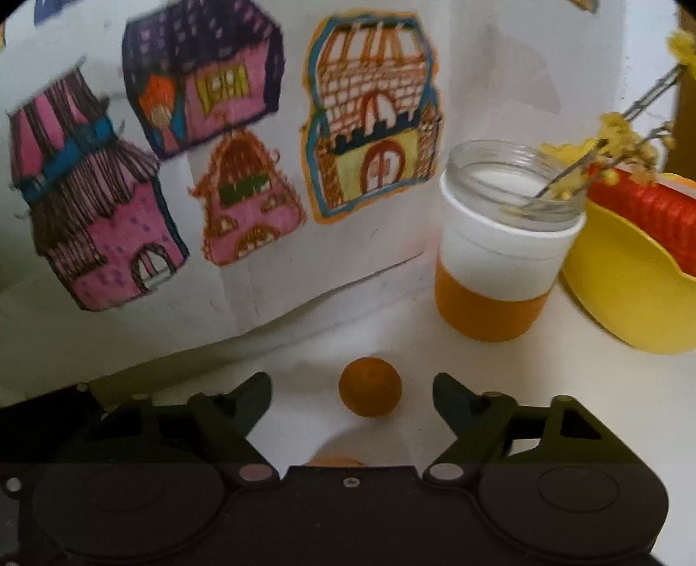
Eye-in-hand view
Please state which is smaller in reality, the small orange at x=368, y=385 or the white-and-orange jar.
the small orange
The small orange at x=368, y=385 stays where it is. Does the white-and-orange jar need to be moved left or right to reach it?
left
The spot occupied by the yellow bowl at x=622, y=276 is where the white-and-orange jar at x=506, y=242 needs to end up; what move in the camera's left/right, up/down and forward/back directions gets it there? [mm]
right 85 mm, then down 13 mm, then forward 0 mm
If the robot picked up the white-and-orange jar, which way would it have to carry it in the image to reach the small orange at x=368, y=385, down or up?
down
